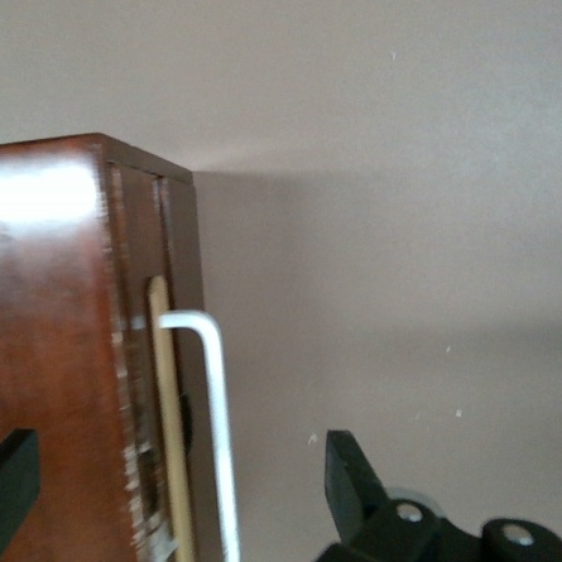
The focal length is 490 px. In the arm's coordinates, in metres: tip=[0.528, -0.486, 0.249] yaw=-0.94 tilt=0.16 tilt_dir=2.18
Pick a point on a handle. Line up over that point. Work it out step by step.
Handle: at (201, 322)
Where the gripper would land: (223, 368)
Error right in the picture ≈ -0.012 m
Error up in the picture ≈ 0.026 m
Picture right, in the arm's axes = (cos(yaw), sin(yaw)) = (cos(-0.94), sin(-0.94)) = (0.590, -0.808)
Picture up, in the arm's axes = (-sin(yaw), cos(yaw)) = (0.808, 0.590)
Move = error right * picture right + error up * picture up = -0.012 * (0.590, -0.808) + 0.026 * (0.808, 0.590) = (0.014, 0.025) m
Target = tip + move = (0.528, -0.486) + (0.014, 0.025) = (0.542, -0.461) m
Length of the move = sqrt(0.014^2 + 0.025^2) = 0.029 m
Lined up before the move (within 0.02 m)? 0.029 >= 0.02, so no
